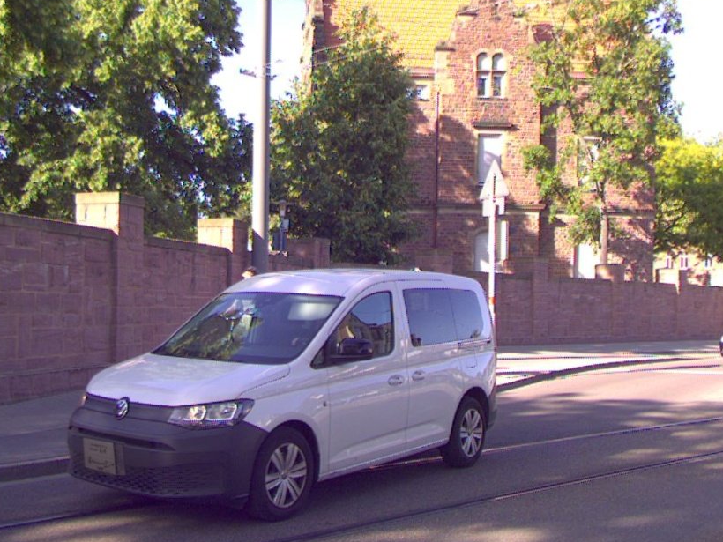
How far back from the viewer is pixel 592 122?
1533 inches

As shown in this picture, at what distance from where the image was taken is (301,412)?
20.6 feet

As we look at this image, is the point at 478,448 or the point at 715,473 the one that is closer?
the point at 715,473

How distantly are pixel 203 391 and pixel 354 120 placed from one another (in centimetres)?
2068

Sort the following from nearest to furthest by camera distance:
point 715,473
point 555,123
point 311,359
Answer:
point 311,359 → point 715,473 → point 555,123

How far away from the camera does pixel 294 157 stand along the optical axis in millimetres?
26376

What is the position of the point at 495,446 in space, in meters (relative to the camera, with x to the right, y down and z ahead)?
(1.31, 1.67, 8.77)

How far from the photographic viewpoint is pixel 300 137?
2616 cm

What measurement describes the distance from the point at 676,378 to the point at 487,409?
9.16 meters

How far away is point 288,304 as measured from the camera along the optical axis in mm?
8706

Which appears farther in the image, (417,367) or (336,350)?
(417,367)

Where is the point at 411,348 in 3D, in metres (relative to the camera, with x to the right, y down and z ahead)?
(0.41, 0.64, 7.52)

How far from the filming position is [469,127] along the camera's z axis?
4447 cm

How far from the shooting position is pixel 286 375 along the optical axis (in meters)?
6.36

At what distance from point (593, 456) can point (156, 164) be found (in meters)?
27.0

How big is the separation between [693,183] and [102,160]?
148 ft

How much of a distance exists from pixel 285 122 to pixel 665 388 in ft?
50.6

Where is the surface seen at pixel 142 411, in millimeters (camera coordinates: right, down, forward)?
(-1694, 1043, 6542)

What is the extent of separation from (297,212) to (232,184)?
27.3 feet

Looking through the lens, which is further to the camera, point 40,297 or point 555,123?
point 555,123

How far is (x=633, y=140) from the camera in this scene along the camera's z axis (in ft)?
130

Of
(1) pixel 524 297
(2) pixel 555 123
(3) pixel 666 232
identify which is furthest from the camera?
(3) pixel 666 232

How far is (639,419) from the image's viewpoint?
1148 cm
